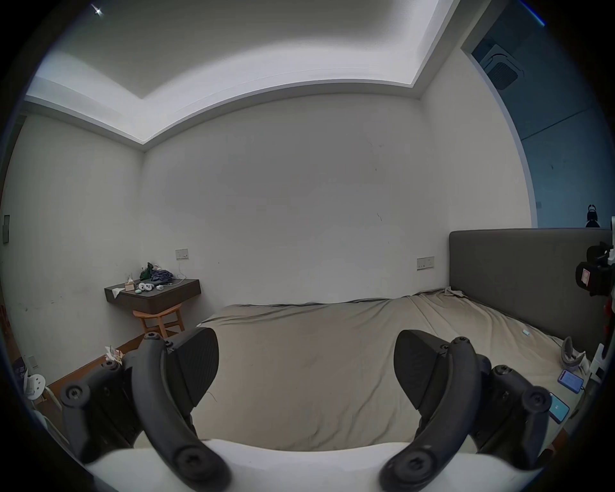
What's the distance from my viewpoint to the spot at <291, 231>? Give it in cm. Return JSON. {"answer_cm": 142.3}
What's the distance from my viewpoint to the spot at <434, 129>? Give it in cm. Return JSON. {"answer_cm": 120.7}
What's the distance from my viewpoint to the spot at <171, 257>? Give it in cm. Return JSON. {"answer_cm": 154.5}
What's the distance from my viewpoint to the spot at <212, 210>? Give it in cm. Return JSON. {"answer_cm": 147.8}
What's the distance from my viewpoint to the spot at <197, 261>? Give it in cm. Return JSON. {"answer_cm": 151.7}
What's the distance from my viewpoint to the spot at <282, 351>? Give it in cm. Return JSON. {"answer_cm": 79.6}
